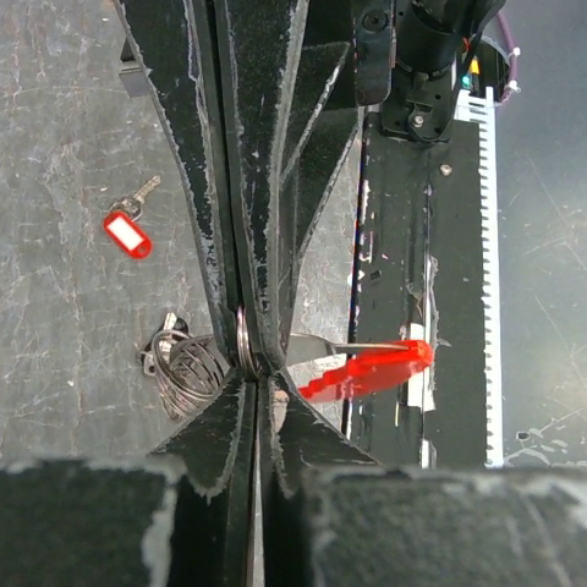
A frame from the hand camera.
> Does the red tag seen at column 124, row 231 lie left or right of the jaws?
left
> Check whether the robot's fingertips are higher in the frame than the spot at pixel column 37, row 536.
yes
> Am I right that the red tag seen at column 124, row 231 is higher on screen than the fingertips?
yes
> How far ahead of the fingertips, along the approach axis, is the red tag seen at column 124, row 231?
about 243 millimeters
